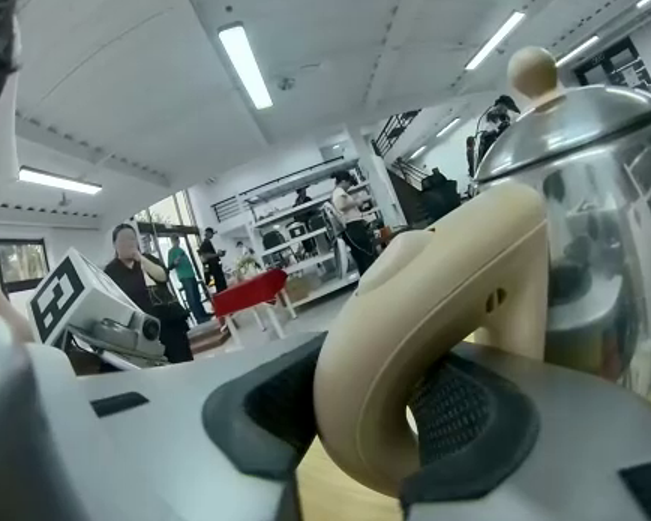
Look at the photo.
Input: Which sits further from the lens, the point at (437, 71) or the point at (363, 377)?
Output: The point at (437, 71)
Input: What is the true 3D distance from the point at (363, 377) to the point at (231, 75)?
Output: 2.7 meters
Input: Range to the point at (251, 141)?
Output: 3.5 meters
